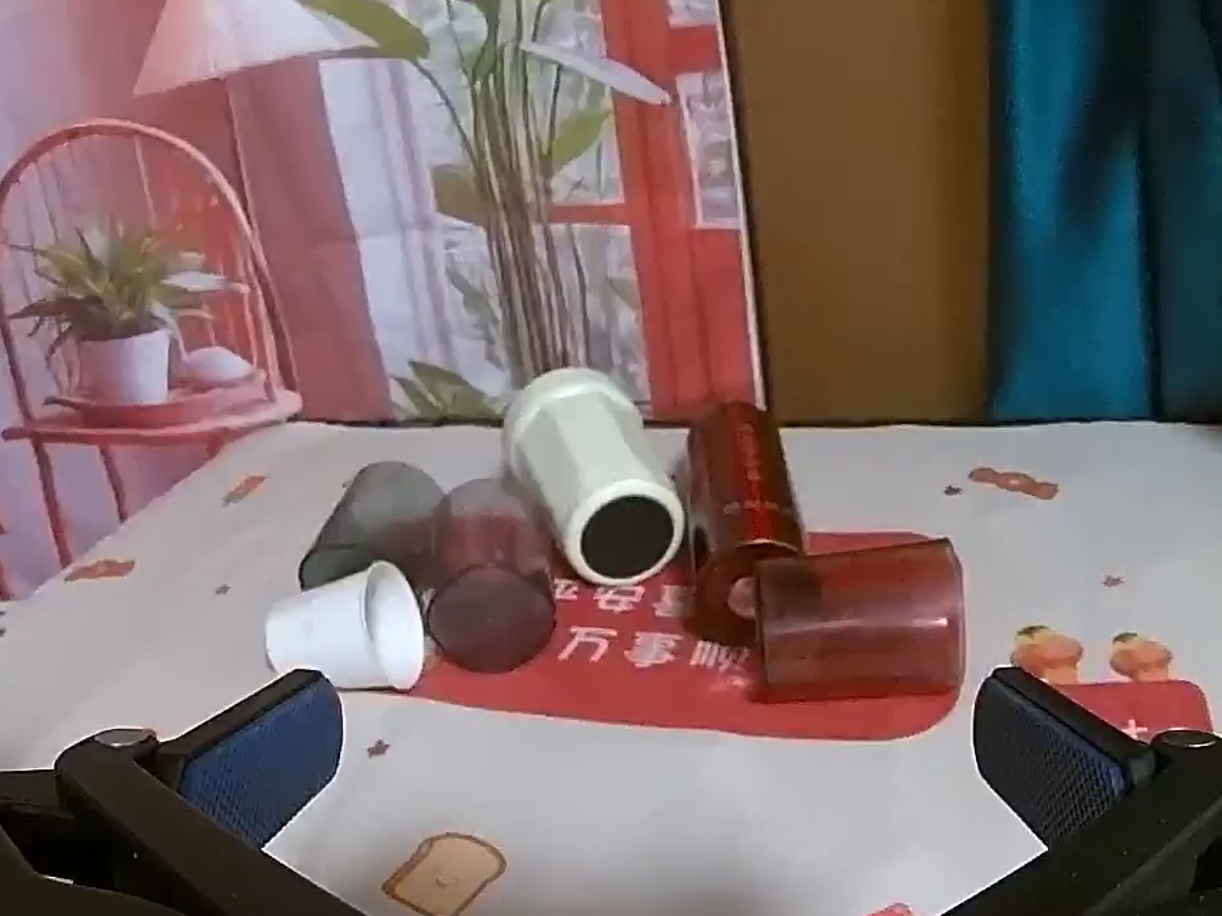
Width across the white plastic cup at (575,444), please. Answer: about 0.072 m
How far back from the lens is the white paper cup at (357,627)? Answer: about 0.449 m
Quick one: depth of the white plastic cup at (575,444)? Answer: about 0.548 m
